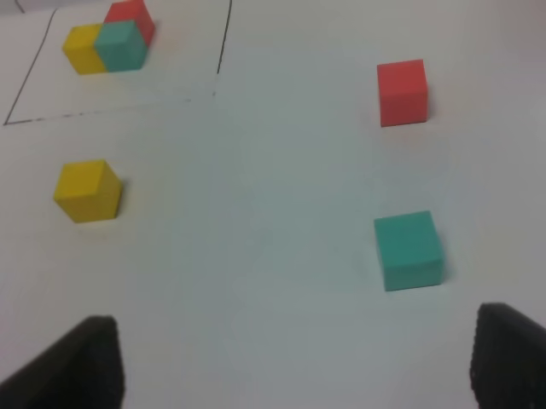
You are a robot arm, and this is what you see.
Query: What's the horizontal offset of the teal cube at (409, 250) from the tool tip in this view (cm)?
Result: Right by 9.3 centimeters
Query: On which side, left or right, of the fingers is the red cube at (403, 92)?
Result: Right
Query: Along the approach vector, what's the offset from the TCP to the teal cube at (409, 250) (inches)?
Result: 8.8 inches
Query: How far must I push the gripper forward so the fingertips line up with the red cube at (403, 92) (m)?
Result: 0.351 meters
